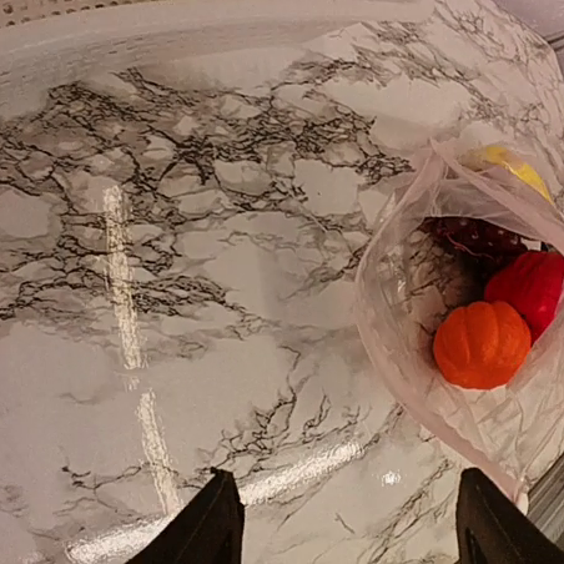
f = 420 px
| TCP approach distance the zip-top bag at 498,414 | 23 cm |
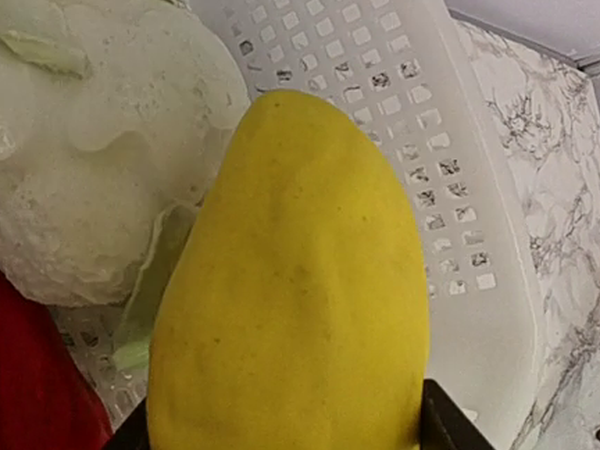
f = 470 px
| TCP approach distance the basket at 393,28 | 12 cm |
